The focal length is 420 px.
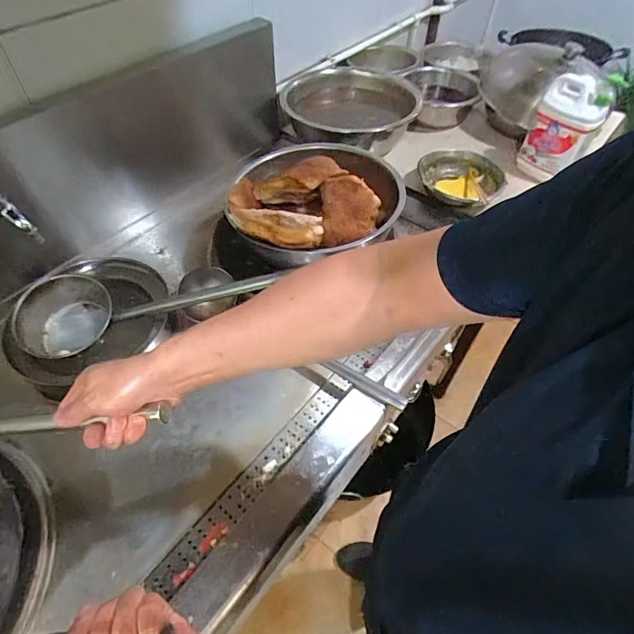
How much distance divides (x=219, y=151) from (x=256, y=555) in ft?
4.999

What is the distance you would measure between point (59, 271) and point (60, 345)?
15.4 cm

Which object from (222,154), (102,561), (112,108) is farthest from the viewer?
(222,154)

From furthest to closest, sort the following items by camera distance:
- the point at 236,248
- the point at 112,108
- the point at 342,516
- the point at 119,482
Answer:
the point at 342,516, the point at 112,108, the point at 236,248, the point at 119,482

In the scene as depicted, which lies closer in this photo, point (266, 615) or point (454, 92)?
point (266, 615)

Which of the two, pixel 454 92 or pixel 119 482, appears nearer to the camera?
pixel 119 482

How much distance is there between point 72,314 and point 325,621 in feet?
3.567

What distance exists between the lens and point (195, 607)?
1.801ft

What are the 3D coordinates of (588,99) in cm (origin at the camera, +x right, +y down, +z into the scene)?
(66.4, -53.1, 102.5)

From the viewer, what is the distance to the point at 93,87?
948 mm

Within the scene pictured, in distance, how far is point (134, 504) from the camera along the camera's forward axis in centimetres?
66.2

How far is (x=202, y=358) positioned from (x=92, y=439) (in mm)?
148

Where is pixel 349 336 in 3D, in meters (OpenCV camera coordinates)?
(0.031, 0.019, 0.397)

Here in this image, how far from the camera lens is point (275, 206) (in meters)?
0.915

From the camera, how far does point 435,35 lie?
2164 millimetres

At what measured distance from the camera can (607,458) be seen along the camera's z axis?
191 millimetres

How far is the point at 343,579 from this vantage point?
50.48 inches

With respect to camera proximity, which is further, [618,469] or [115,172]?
[115,172]

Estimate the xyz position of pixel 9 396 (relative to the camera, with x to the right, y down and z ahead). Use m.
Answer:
(-0.576, 0.149, 0.780)

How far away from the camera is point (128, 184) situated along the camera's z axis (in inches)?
49.50

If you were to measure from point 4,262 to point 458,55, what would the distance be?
5.940ft

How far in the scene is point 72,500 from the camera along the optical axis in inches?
25.62

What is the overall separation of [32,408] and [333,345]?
66.4cm
